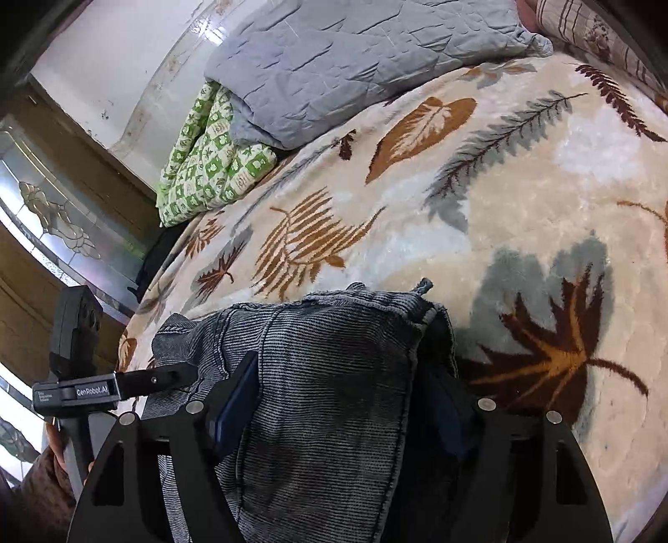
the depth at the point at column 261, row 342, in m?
0.11 m
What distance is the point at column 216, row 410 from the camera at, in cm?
7 cm
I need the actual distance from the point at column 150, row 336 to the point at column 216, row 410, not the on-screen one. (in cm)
47 cm
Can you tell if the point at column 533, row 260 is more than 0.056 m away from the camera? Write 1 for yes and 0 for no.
1
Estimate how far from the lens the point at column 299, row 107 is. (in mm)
360 mm
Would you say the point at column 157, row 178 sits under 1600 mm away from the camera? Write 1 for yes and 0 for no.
1
